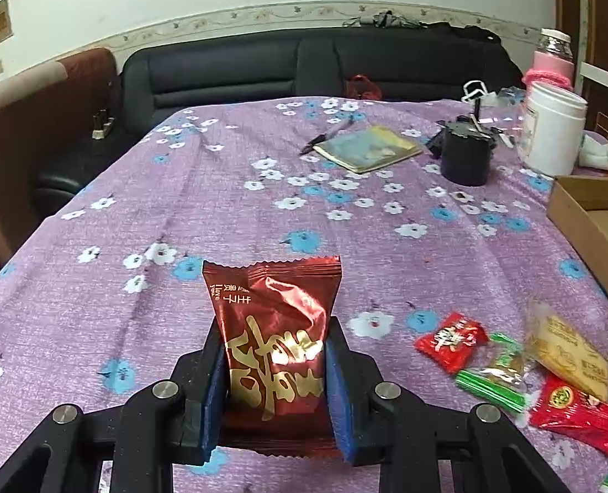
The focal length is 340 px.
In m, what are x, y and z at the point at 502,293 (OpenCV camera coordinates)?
(0.137, 0.032, 0.203)

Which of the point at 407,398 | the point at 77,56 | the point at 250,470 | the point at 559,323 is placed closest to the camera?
the point at 407,398

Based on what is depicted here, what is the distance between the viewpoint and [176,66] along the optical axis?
4.041ft

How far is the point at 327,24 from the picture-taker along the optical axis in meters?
1.304

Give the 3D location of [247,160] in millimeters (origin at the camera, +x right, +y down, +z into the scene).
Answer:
(-64, -99, 380)

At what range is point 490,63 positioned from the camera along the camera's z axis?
1.153m

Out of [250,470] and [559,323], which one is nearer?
[250,470]

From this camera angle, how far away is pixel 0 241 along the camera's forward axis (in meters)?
0.863

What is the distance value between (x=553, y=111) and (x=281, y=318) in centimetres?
40.3

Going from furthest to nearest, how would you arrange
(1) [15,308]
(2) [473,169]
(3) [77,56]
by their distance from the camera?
1. (3) [77,56]
2. (2) [473,169]
3. (1) [15,308]

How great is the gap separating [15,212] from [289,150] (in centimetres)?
112.9

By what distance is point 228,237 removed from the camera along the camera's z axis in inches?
10.32

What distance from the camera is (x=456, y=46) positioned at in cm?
115.2

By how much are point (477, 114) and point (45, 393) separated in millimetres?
438

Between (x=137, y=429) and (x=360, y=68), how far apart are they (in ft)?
4.587

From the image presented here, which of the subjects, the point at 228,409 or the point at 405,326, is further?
the point at 405,326

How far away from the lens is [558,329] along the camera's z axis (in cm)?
14.9

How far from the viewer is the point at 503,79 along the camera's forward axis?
115.8 cm

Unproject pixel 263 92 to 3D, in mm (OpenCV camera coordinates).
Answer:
(-154, -617, 1257)

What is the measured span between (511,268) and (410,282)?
0.085 meters

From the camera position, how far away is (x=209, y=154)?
1.299 ft

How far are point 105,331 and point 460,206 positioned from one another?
302mm

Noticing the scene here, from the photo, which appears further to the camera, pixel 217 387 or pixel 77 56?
pixel 77 56
